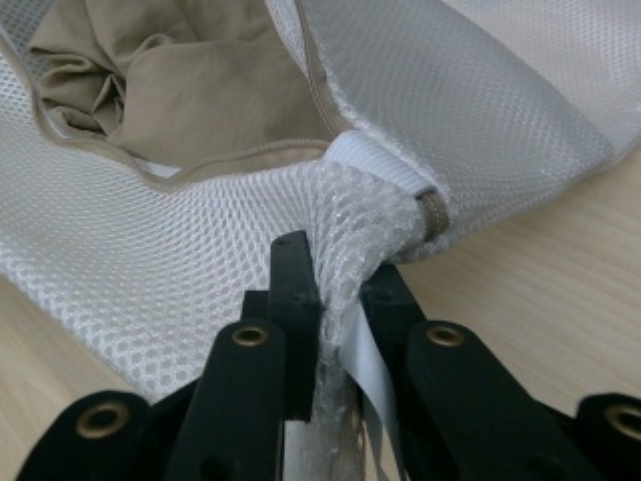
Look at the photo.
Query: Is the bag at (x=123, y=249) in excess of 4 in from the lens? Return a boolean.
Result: True
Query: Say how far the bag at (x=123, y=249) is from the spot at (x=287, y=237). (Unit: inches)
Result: 3.3 in
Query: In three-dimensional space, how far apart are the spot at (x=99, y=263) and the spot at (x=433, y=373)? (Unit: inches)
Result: 5.4 in
